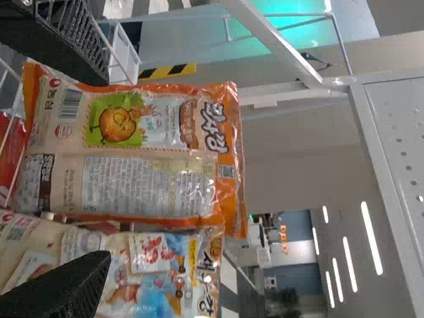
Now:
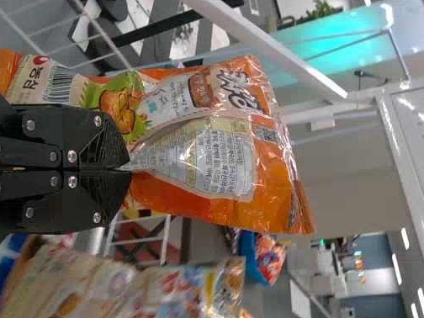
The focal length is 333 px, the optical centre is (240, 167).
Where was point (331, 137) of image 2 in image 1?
[272, 115]
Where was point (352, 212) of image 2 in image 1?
[286, 188]
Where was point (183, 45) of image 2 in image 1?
[119, 3]
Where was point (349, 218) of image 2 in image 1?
[283, 193]
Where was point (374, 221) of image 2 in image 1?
[305, 197]
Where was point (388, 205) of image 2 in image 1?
[319, 182]
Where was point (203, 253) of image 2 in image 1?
hidden
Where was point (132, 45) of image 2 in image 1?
out of view
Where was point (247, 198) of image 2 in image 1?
moved
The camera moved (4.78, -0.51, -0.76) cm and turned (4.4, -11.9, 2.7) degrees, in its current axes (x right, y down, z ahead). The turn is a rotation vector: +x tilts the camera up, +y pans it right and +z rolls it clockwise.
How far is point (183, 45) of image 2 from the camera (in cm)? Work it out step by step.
In image 1: (119, 3)
Lens distortion: small
Corrected for the turn = (119, 3) rotated by (-4.4, 11.9, -2.7) degrees = (189, 45)
Parallax in x = 189 - 183 = 6 px, too small to triangulate
Estimated depth ≈ 310.2 cm
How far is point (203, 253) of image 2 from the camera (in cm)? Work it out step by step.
In image 1: hidden, so can't triangulate
Estimated depth ≈ 107.4 cm
